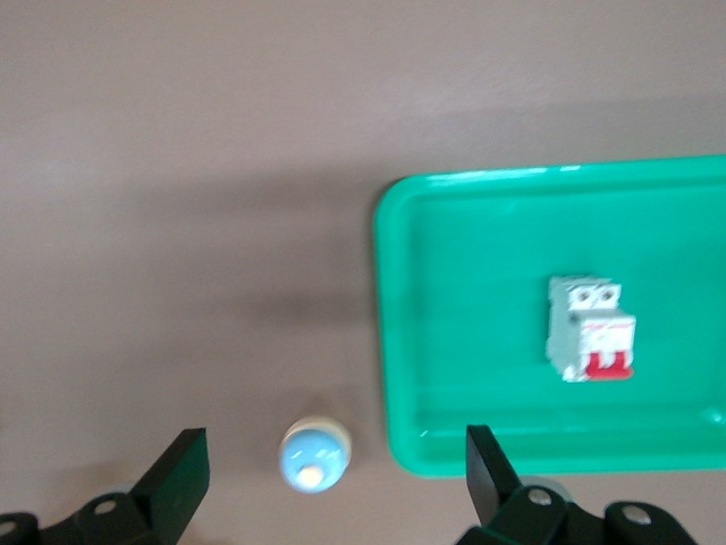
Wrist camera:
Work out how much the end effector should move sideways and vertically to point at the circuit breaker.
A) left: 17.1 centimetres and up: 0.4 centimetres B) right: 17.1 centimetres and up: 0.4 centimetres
B
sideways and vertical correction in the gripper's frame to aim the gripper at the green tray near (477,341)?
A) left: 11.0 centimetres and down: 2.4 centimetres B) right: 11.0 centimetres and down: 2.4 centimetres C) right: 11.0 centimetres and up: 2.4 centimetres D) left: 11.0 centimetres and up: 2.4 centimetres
B
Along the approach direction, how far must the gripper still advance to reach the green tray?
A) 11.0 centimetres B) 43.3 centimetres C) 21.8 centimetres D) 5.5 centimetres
C
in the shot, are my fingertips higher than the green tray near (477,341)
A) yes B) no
B
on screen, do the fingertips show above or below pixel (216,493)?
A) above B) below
A
